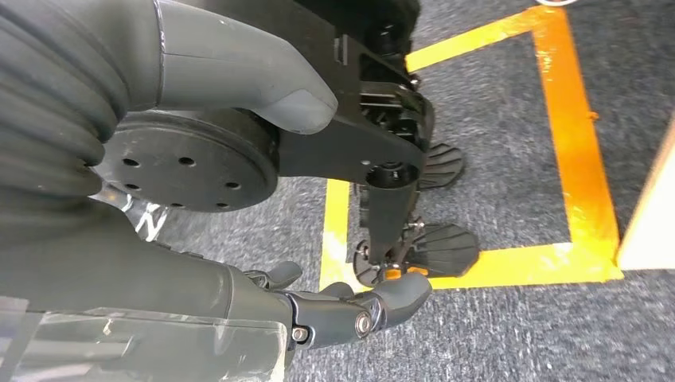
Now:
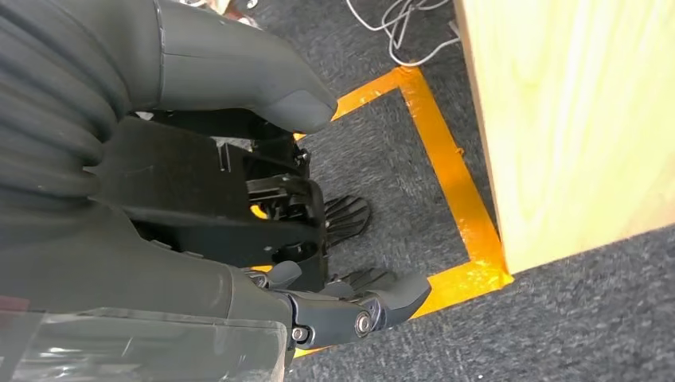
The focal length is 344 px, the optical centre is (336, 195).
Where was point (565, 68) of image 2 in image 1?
out of view
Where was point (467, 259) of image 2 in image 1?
[567, 240]
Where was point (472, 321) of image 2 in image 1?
[555, 307]
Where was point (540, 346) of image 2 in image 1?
[637, 357]
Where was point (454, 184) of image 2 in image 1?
[574, 153]
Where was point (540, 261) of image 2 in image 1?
[666, 265]
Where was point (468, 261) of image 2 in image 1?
[568, 242]
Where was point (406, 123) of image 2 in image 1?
[530, 74]
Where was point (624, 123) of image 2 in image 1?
out of view
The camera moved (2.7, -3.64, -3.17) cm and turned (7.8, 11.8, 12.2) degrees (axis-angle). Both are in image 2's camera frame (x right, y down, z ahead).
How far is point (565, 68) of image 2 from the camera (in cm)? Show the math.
Match in image 1: out of view, so can't triangulate
Depth by eye ≈ 19.1 cm
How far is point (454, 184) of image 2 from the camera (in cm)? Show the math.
Match in image 1: (574, 153)
Lens distortion: small
With the camera's turn undone = (574, 153) rotated by (-7.8, -11.8, -12.2) degrees = (472, 165)
Disparity in y = 165 − 184 = -19 px
Pixels from centre = 165 − 195 = -30 px
Depth = (focal length × move down − pixels from centre × move ahead) / disparity = (344 × (-3.64) − (-30) × (-3.17)) / (-19) = (-1252.16 − 95.1) / (-19) = -1347.26 / (-19) = 70.9 cm
